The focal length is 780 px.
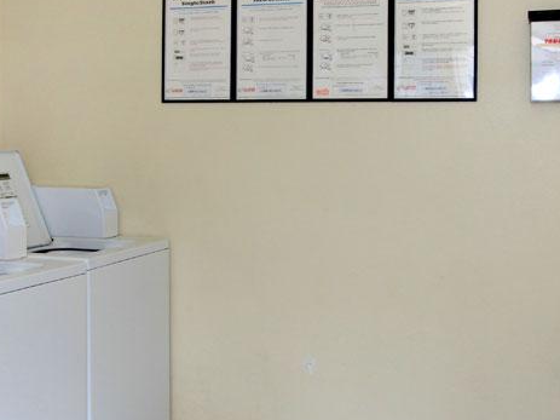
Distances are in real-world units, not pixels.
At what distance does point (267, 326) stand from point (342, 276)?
37 centimetres

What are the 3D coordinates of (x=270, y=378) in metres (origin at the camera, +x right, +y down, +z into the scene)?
(-0.04, 0.67, 3.12)

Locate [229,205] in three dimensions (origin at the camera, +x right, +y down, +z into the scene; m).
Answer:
(-0.20, -0.02, 3.14)

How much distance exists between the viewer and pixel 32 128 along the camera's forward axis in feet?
11.3

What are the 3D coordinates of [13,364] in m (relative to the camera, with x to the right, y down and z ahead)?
(-0.77, 0.45, 2.29)

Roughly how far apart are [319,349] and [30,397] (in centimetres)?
113

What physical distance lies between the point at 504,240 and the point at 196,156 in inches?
49.2

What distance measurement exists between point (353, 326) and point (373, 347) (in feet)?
0.36

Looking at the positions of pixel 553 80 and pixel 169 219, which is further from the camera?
pixel 169 219

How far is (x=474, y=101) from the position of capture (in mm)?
2815

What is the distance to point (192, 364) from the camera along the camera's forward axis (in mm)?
3224

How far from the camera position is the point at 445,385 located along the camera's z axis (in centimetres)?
289

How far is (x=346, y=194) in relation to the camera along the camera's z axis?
2.99m

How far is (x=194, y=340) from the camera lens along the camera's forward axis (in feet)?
10.6

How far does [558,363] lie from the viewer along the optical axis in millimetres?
2756

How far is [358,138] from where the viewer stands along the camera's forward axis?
117 inches

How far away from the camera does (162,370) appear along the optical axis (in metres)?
3.16

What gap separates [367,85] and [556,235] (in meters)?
0.88

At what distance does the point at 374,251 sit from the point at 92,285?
104cm
